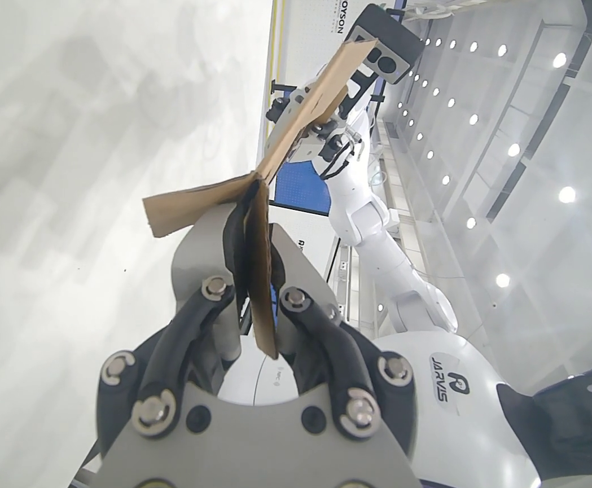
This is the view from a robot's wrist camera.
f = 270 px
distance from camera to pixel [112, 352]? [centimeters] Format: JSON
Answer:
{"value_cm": 29.7}
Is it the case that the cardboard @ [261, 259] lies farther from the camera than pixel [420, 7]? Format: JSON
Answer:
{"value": false}
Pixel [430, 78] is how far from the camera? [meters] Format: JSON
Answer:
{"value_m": 6.006}
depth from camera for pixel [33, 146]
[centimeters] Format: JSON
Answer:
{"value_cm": 14.7}
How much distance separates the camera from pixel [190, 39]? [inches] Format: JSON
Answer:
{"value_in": 11.6}
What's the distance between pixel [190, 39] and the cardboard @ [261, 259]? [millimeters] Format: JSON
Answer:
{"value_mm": 332}
